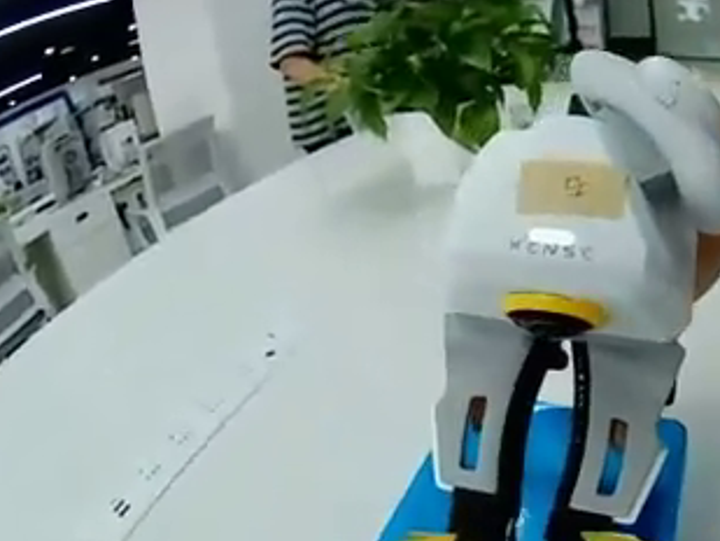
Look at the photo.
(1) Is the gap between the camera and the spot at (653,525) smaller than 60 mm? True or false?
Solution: false
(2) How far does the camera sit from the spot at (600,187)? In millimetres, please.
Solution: 98
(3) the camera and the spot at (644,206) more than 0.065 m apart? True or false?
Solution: true
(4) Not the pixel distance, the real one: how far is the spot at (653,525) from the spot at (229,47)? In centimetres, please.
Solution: 331
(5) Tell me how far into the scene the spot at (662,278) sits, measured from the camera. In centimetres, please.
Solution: 9
